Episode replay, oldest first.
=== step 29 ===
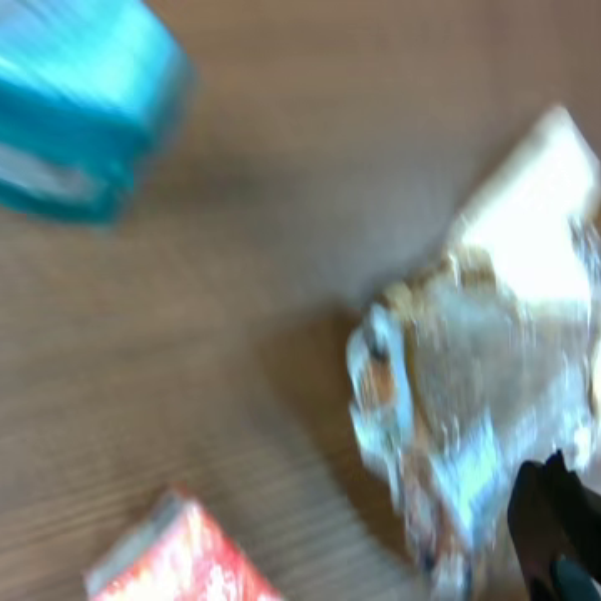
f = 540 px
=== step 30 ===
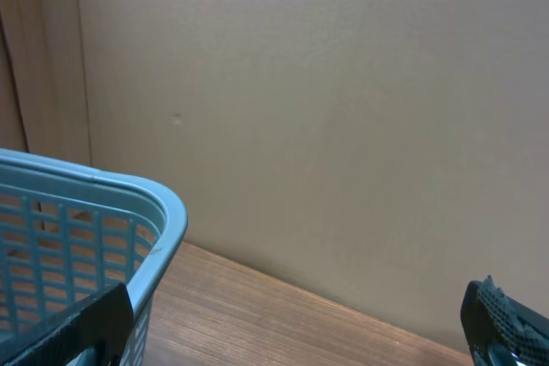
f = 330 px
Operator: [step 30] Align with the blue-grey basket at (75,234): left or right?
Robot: left
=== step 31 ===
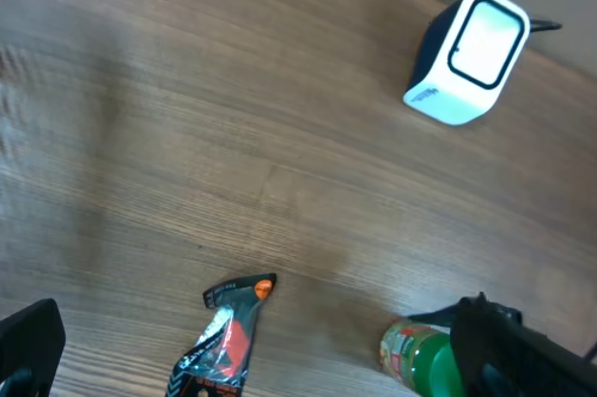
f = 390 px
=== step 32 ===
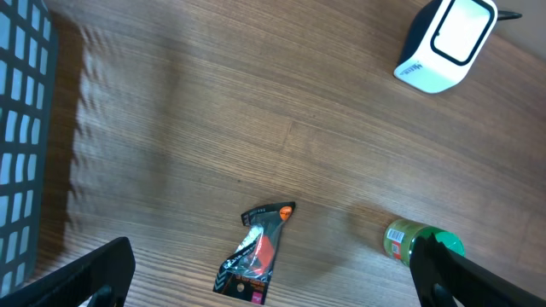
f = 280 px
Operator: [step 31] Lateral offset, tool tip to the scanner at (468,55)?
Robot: right 23 centimetres
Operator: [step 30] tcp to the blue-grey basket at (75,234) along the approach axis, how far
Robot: roughly 22 centimetres
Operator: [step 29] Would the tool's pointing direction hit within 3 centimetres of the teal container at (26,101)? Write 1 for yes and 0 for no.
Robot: 0
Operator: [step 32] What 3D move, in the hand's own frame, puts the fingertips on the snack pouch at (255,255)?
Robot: left 2 centimetres, down 20 centimetres, forward 19 centimetres
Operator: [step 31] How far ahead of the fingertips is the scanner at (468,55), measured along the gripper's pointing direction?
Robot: roughly 36 centimetres
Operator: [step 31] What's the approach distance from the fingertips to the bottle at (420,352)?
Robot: roughly 18 centimetres
